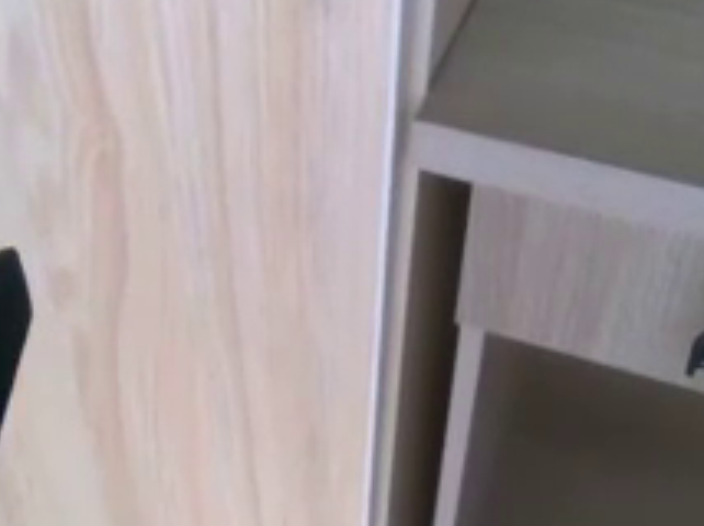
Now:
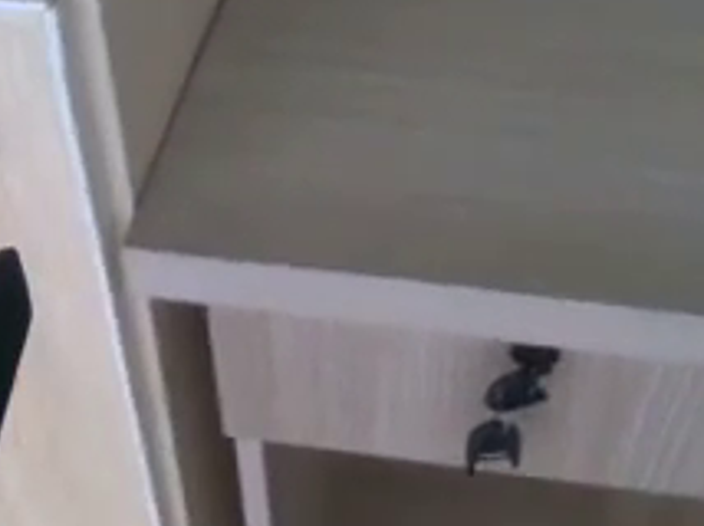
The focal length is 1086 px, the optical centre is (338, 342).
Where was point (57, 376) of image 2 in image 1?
[322, 239]
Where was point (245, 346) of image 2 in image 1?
[497, 230]
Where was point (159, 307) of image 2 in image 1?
[426, 181]
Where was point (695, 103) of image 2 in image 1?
out of view
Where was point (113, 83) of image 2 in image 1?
out of view
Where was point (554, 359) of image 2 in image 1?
out of view
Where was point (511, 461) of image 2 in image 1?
out of view
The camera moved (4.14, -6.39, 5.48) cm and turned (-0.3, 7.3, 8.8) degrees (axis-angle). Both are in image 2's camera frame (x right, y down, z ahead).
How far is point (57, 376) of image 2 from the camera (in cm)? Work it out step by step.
In image 1: (322, 239)
Lens distortion: small
Without the rotation = (322, 239) rotated by (0.3, -7.3, -8.8) degrees = (167, 247)
Disparity in y = 247 - 376 = -129 px
Pixels from centre = 247 - 342 = -95 px
Depth = (focal length * move down - pixels from centre * move ahead) / disparity = (1086 * (-6.39) - (-95) * 5.48) / (-129) = (-6939.54 - (-520.6)) / (-129) = -6418.94 / (-129) = 49.8 cm
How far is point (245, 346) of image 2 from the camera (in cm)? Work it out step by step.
In image 1: (497, 230)
Lens distortion: small
Without the rotation = (497, 230) rotated by (0.3, -7.3, -8.8) degrees = (339, 213)
Disparity in y = 213 - 346 = -133 px
Pixels from centre = 213 - 342 = -129 px
Depth = (focal length * move down - pixels from centre * move ahead) / disparity = (1086 * (-6.39) - (-129) * 5.48) / (-133) = (-6939.54 - (-706.92)) / (-133) = -6232.62 / (-133) = 46.9 cm
